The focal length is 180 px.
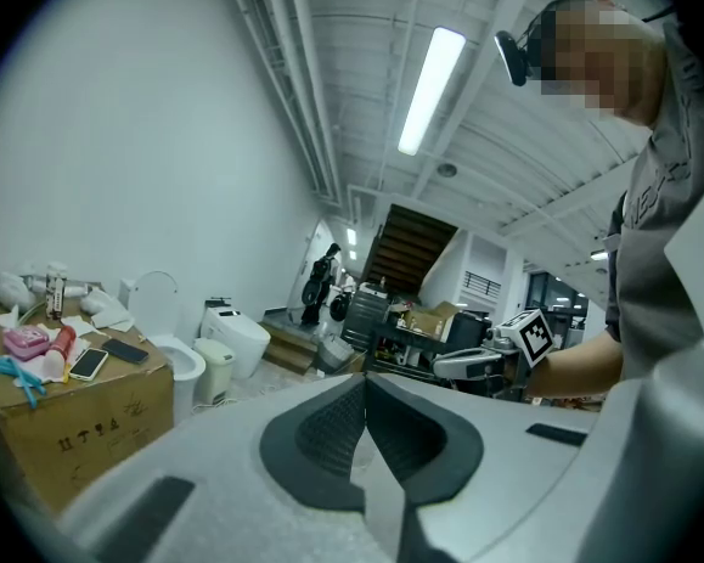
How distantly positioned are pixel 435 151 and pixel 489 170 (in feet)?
2.38

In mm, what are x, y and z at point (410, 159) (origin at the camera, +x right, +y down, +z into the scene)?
(720, -1525, 1990)

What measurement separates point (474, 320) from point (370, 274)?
244.6cm

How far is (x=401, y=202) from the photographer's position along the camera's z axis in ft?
8.59

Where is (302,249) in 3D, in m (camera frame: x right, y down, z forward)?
(-0.917, -0.582, 3.298)

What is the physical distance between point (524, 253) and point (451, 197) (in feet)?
5.25

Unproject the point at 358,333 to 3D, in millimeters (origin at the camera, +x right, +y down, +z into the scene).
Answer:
(85, 744, 2549)

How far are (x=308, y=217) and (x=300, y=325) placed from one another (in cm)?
184.3

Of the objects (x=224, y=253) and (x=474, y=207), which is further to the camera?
(x=474, y=207)

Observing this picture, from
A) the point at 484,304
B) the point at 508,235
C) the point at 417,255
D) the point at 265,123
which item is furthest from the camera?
the point at 484,304

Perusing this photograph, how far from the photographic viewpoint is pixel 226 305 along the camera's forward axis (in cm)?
164.5

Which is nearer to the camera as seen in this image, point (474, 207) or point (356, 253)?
point (474, 207)

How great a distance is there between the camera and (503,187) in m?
1.53

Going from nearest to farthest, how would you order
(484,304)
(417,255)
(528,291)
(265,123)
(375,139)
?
(265,123) < (375,139) < (417,255) < (528,291) < (484,304)

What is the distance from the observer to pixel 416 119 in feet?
3.69

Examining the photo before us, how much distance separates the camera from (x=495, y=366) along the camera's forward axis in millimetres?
203

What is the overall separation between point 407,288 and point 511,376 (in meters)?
4.20

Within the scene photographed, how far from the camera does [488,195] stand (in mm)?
1983

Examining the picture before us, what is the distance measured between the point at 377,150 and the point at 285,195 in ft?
4.25

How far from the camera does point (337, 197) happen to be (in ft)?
9.50

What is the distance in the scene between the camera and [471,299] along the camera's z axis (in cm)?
618.8

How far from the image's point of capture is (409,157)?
77.22 inches

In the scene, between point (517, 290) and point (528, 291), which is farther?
point (528, 291)
